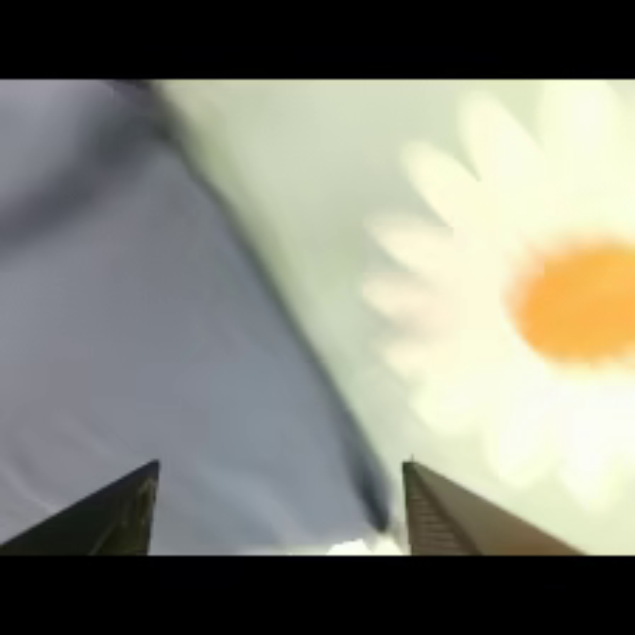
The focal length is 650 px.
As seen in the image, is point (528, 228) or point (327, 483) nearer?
point (528, 228)

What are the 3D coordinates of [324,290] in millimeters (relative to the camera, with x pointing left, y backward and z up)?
(-17, -220, 21)

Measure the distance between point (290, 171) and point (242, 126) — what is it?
0.85 inches

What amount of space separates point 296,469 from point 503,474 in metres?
0.083

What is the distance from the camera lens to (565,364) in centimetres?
18.7

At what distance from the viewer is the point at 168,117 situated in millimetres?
223

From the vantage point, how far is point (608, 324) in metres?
0.177

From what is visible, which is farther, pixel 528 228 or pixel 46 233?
pixel 46 233

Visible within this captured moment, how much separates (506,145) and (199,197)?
0.105 m

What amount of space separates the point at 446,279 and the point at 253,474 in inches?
4.96

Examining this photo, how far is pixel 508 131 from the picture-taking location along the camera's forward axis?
17.1 cm

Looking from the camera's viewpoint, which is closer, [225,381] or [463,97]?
[463,97]

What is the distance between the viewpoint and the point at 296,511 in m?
0.272

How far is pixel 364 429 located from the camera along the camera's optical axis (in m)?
0.235

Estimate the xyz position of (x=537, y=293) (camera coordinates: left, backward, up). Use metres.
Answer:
(-0.074, -0.183, 0.017)

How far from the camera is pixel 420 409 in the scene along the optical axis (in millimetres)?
219

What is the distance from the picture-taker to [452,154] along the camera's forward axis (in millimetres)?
180

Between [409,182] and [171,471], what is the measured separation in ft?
0.590

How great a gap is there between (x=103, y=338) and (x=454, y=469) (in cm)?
16.2

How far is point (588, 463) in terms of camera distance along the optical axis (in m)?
0.196

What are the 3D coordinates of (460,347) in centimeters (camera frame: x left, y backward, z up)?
(-5.7, -20.1, 0.2)
